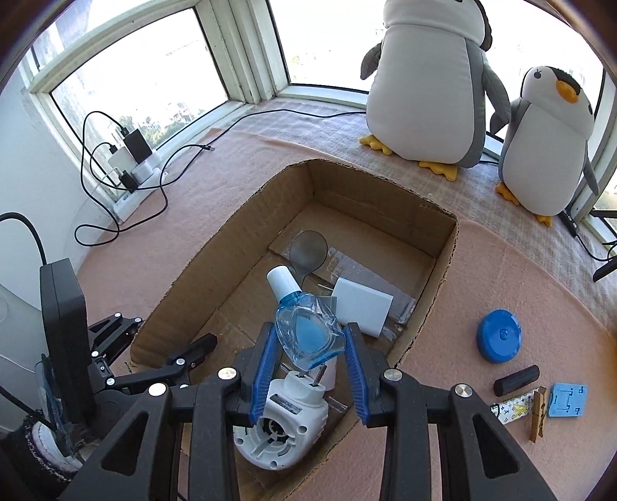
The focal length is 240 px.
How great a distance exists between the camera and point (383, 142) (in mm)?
292

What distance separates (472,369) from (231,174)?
1.304 ft

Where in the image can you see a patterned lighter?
[511,410]

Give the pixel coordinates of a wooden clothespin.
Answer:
(538, 414)

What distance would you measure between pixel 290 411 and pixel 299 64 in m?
0.626

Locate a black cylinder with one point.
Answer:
[516,379]

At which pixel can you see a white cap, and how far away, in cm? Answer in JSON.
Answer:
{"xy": [282, 283], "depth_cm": 12.8}

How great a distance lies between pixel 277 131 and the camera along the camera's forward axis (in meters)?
0.386

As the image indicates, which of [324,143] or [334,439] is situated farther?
[324,143]

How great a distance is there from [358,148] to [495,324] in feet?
0.975

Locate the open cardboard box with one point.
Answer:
(447, 246)

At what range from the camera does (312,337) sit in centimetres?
10.9

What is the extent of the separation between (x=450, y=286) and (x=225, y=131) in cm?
49.7

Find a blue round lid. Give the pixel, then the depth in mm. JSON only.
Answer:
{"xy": [499, 341], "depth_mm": 153}

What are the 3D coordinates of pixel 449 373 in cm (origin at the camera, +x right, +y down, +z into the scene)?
(11.9, 9.0, 16.3)

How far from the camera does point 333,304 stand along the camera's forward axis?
174 mm

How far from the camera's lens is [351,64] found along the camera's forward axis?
1.137ft

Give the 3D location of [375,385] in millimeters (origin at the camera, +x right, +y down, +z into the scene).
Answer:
(23, 41, 74)

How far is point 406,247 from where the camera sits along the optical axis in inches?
8.73

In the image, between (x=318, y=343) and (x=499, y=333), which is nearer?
(x=318, y=343)

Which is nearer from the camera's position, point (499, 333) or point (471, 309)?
point (499, 333)

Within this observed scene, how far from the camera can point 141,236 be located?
31.6 cm

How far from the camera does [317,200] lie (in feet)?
0.877
